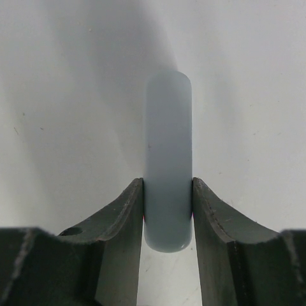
What does the pale grey-blue rounded bar near <168, 140> measure lengthwise?

100 millimeters

Before the grasp: does the pale grey-blue rounded bar near <168, 140> fit within a 10 millimeters grip aperture?

no

the depth at the pale grey-blue rounded bar near <168, 140>?

137 millimeters

